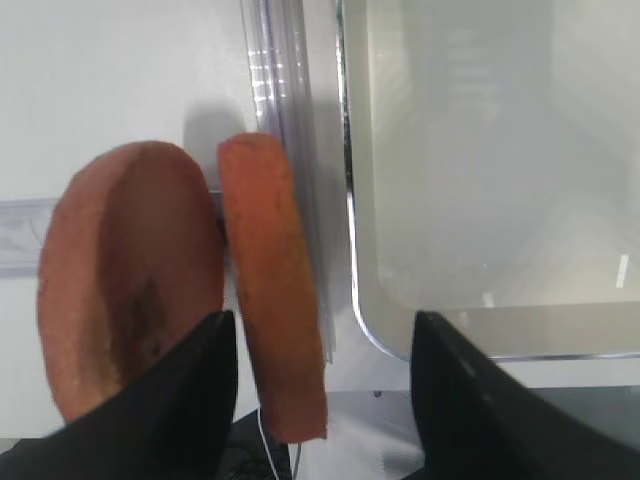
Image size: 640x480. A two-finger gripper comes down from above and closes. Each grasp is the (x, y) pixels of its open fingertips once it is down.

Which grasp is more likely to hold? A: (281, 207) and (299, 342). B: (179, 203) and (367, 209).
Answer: B

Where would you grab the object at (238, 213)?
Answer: [[219, 293], [365, 263]]

